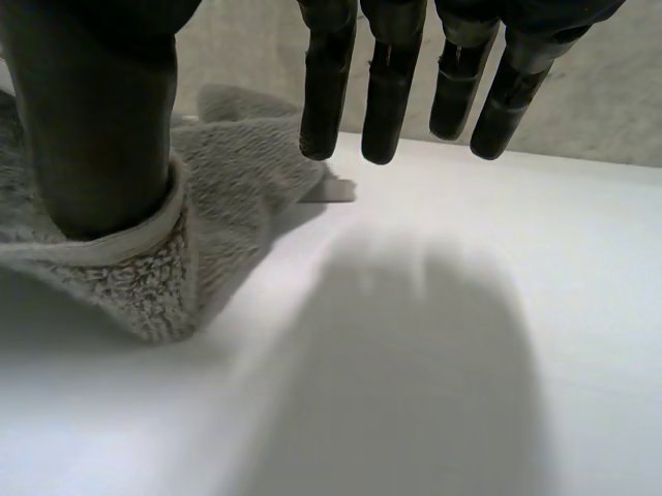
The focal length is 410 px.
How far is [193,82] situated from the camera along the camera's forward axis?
2.300 feet

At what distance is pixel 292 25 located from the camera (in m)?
0.626

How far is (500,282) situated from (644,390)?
0.351 ft

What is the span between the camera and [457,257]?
0.331 meters

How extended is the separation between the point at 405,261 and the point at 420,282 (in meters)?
0.025

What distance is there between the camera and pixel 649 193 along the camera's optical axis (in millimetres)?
472

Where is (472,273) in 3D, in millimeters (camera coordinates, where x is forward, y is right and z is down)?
(315, 112, 22)

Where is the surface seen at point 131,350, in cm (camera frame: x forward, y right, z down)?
(24.5, -11.8, 6.4)

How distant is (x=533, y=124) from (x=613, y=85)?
4.23 inches

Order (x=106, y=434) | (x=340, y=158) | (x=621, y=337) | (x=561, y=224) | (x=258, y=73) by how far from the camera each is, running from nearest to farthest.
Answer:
(x=106, y=434) → (x=621, y=337) → (x=561, y=224) → (x=340, y=158) → (x=258, y=73)

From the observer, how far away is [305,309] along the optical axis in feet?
0.917

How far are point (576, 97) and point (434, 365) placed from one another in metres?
0.515

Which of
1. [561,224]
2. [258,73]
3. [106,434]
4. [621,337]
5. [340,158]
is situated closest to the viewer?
[106,434]

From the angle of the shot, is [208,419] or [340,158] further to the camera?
[340,158]

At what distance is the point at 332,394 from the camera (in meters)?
0.224

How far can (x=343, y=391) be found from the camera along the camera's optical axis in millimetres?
226

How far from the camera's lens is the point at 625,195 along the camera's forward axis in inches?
18.17

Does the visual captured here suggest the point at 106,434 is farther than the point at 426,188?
No

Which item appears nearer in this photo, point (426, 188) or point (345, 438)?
point (345, 438)

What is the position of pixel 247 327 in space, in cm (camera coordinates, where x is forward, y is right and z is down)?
(26.4, -5.2, 5.3)

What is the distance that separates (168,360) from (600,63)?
638 millimetres

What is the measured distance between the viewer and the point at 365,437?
0.204 meters

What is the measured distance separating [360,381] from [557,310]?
0.506 ft
